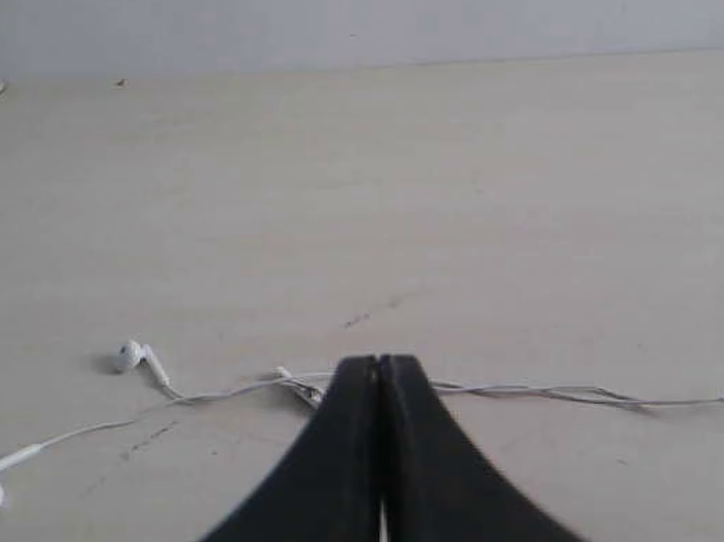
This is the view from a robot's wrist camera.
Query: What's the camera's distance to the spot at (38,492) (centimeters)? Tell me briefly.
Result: From the viewpoint of this photo, the spot at (38,492) is 31.3 centimeters away.
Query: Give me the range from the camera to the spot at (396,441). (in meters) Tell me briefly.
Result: From the lens, the spot at (396,441) is about 0.090 meters away.
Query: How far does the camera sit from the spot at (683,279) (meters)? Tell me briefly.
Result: From the lens, the spot at (683,279) is about 0.392 meters away.
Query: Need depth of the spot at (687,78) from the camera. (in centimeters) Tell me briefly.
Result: The spot at (687,78) appears at a camera distance of 59.2 centimeters.
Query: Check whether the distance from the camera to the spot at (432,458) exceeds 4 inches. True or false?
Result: false
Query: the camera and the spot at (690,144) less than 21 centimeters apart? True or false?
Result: false
